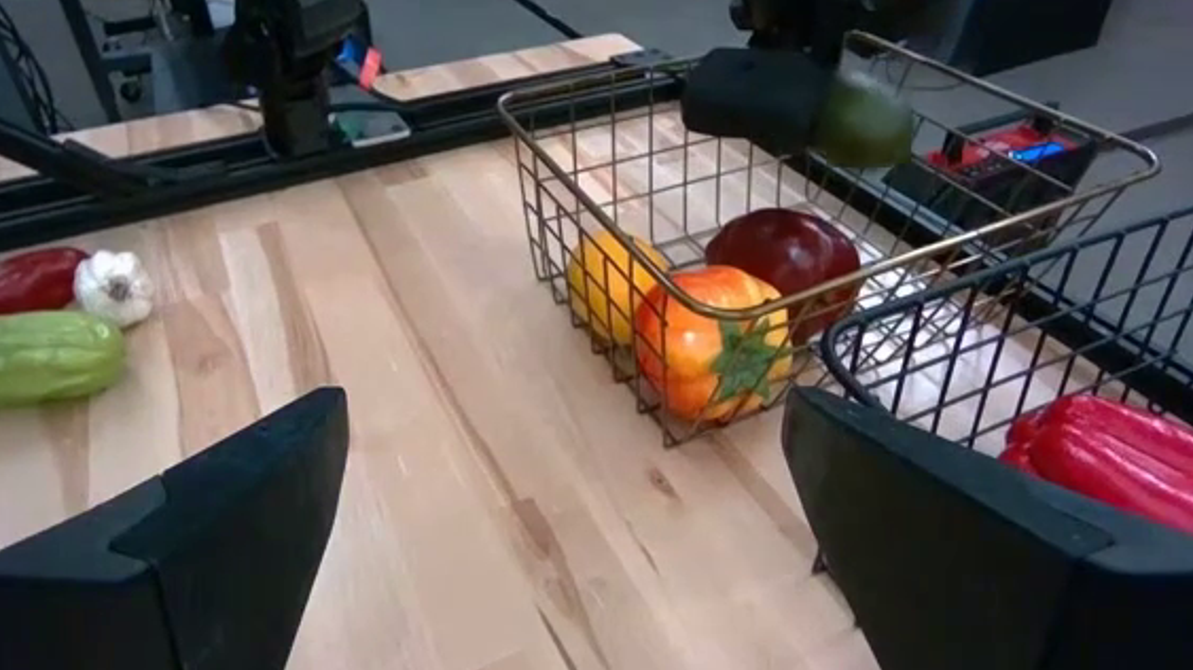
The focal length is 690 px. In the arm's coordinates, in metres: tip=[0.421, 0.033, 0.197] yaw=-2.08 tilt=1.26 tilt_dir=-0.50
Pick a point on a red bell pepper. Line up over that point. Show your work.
Red bell pepper: pixel (1088, 442)
Where the gripper would land: below the image
Gap right in the image ≈ 0.217 m
Gap up in the image ≈ 0.113 m
Image right, in the arm's axes = (cos(yaw), sin(yaw)) = (cos(-2.08), sin(-2.08)) = (-0.487, -0.873)
Image up, in the arm's axes = (-sin(yaw), cos(yaw)) = (0.873, -0.487)
Move = gap right · image right + gap up · image up = 0.217 · (-0.487, -0.873) + 0.113 · (0.873, -0.487) = (-0.007, -0.244) m
New position = tip + move = (0.421, 0.033) + (-0.007, -0.244) = (0.414, -0.211) m
Length of the move = √((-0.007)² + (-0.244)²) = 0.244 m
Lined up already (within 0.02 m)? 0.244 ≥ 0.02, so no
